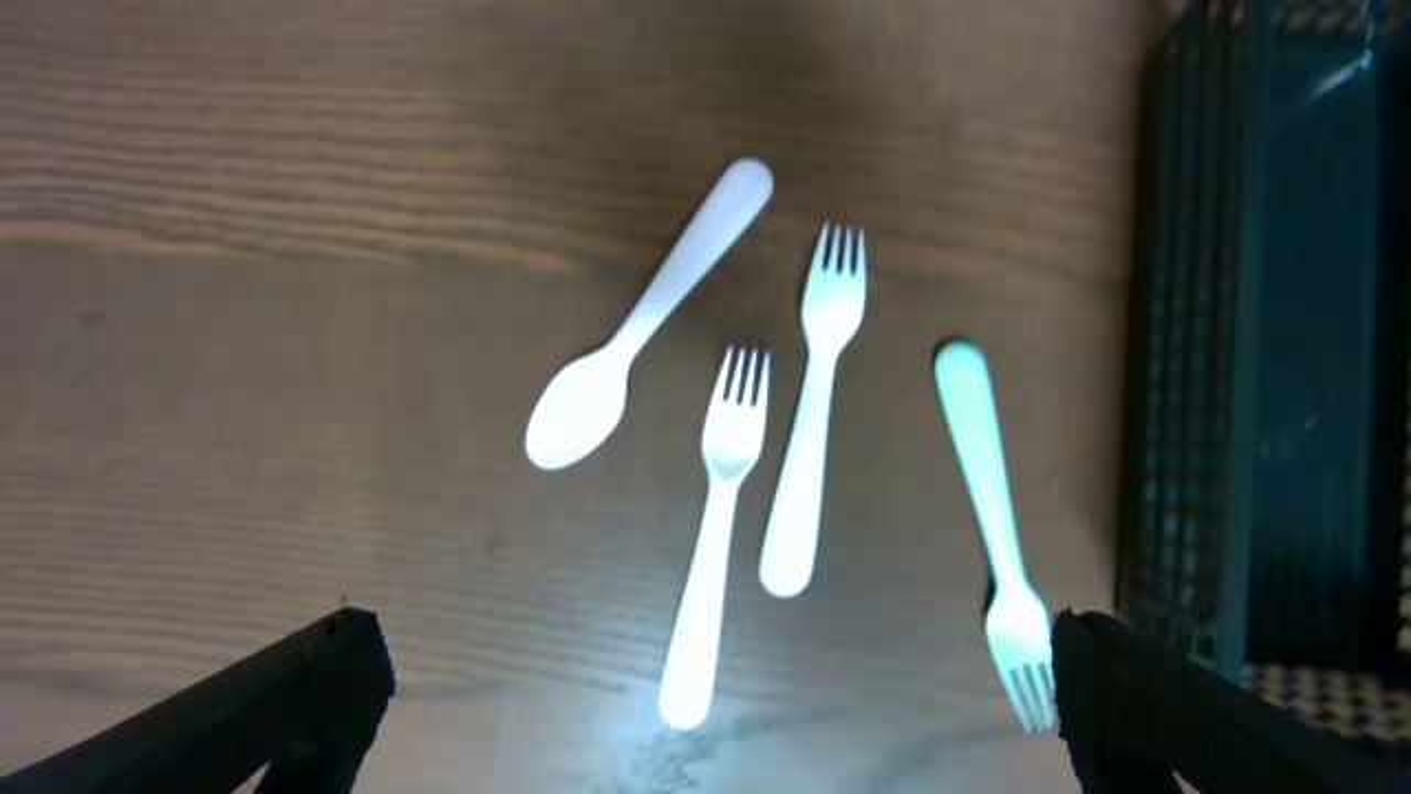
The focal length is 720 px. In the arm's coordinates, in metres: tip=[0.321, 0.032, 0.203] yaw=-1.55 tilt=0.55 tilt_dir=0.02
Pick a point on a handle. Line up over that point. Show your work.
Handle: pixel (733, 206)
Where the gripper would land: (707, 521)
Gap right in the image ≈ 0.010 m
Gap up in the image ≈ 0.137 m
Image right, in the arm's axes = (cos(yaw), sin(yaw)) = (cos(-1.55), sin(-1.55)) = (0.021, -1.000)
Image up, in the arm's axes = (-sin(yaw), cos(yaw)) = (1.000, 0.021)
Move = gap right · image right + gap up · image up = 0.010 · (0.021, -1.000) + 0.137 · (1.000, 0.021) = (0.137, -0.007) m
Goal = tip + move = (0.321, 0.032) + (0.137, -0.007) = (0.458, 0.025) m
Distance to move = √(0.137² + (-0.007)²) = 0.137 m
Lined up before moving (within 0.02 m)? 0.137 ≥ 0.02, so no
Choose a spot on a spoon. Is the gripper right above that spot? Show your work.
Spoon: pixel (576, 417)
Where the gripper would land: (707, 521)
Gap right in the image ≈ -0.056 m
Gap up in the image ≈ 0.043 m
Image right, in the arm's axes = (cos(yaw), sin(yaw)) = (cos(-1.55), sin(-1.55)) = (0.021, -1.000)
Image up, in the arm's axes = (-sin(yaw), cos(yaw)) = (1.000, 0.021)
Move = gap right · image right + gap up · image up = -0.056 · (0.021, -1.000) + 0.043 · (1.000, 0.021) = (0.042, 0.057) m
Goal = tip + move = (0.321, 0.032) + (0.042, 0.057) = (0.363, 0.089) m
Distance to move = √(0.042² + 0.057²) = 0.071 m
Lined up (within 0.02 m)? 0.071 ≥ 0.02, so no
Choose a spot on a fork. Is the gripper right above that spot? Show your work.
Fork: pixel (1017, 620)
Where the gripper would land: (707, 521)
Gap right in the image ≈ 0.131 m
Gap up in the image ≈ -0.041 m
Image right, in the arm's axes = (cos(yaw), sin(yaw)) = (cos(-1.55), sin(-1.55)) = (0.021, -1.000)
Image up, in the arm's axes = (-sin(yaw), cos(yaw)) = (1.000, 0.021)
Move = gap right · image right + gap up · image up = 0.131 · (0.021, -1.000) + (-0.041) · (1.000, 0.021) = (-0.038, -0.132) m
Goal = tip + move = (0.321, 0.032) + (-0.038, -0.132) = (0.283, -0.100) m
Distance to move = √((-0.038)² + (-0.132)²) = 0.137 m
Lined up (within 0.02 m)? 0.137 ≥ 0.02, so no
